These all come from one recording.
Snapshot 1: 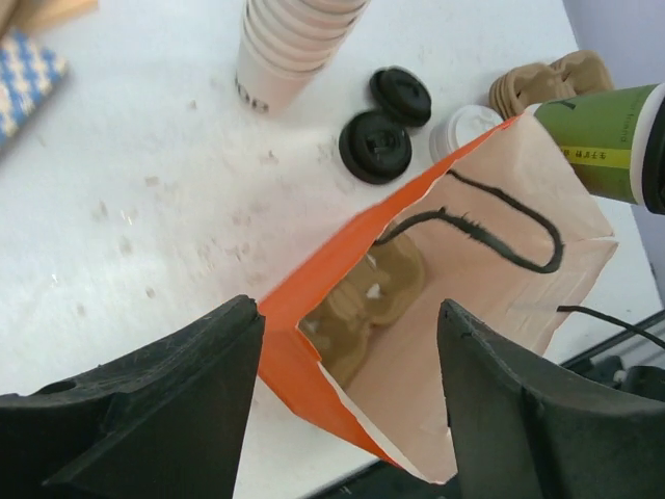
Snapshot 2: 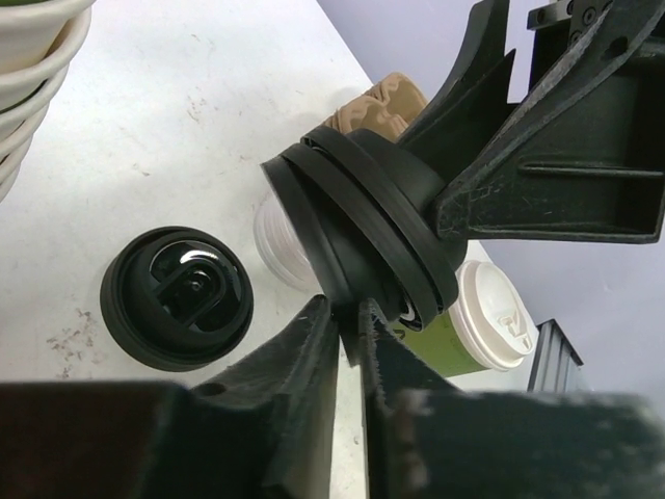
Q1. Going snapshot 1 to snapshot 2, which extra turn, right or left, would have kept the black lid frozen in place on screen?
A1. left

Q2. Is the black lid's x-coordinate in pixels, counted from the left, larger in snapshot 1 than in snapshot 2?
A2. yes

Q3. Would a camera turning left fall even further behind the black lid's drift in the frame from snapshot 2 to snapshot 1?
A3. yes

